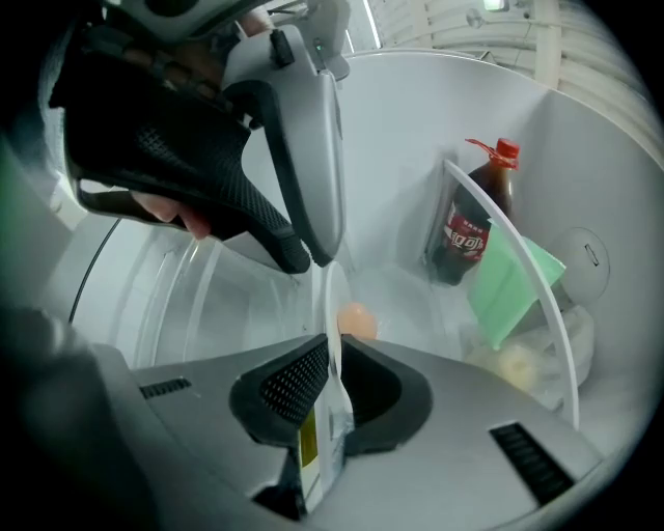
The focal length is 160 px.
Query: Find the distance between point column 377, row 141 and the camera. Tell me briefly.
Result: From the viewpoint of this photo, point column 377, row 141 is 0.168 metres away.
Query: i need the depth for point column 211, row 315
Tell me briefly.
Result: In this image, the depth of point column 211, row 315 is roughly 0.333 metres.
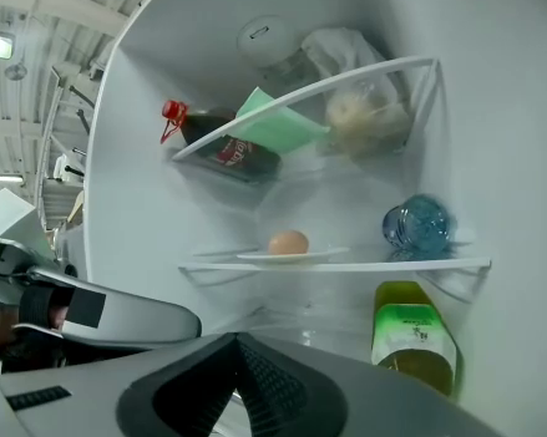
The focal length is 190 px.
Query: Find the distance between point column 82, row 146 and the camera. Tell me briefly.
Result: From the viewpoint of this photo, point column 82, row 146 is 0.911 metres away.
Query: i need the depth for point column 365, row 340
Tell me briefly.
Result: In this image, the depth of point column 365, row 340 is roughly 0.379 metres.
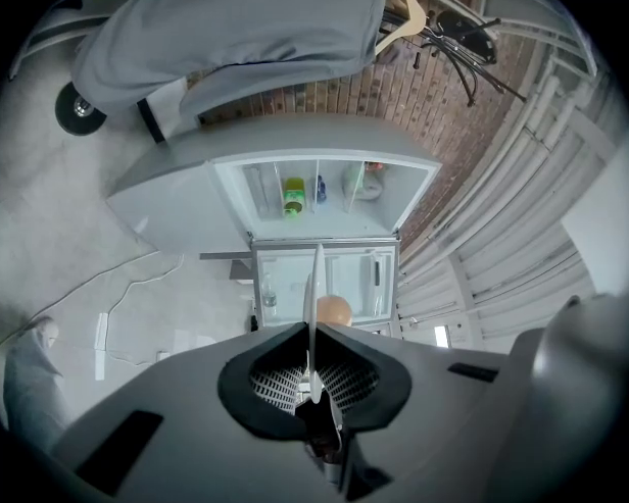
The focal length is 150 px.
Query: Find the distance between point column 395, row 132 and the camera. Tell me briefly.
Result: From the viewpoint of this photo, point column 395, row 132 is 0.582 metres away.
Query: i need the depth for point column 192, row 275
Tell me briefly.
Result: In this image, the depth of point column 192, row 275 is roughly 1.103 metres.
